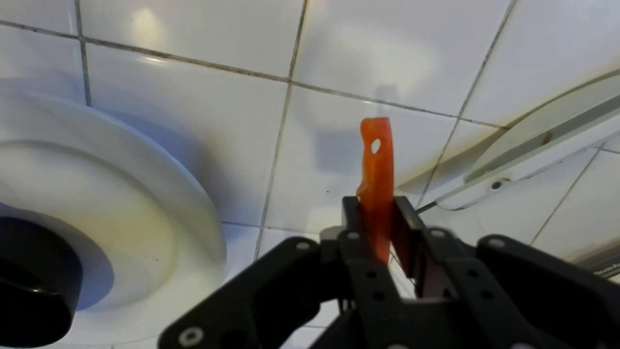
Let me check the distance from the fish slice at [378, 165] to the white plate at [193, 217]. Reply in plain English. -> The distance is about 13.6 cm.
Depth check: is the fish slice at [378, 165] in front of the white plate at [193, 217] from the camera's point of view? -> Yes
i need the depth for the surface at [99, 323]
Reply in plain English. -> Maybe 28.5 cm.
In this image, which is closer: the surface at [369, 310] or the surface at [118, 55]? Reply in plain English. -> The surface at [369, 310].
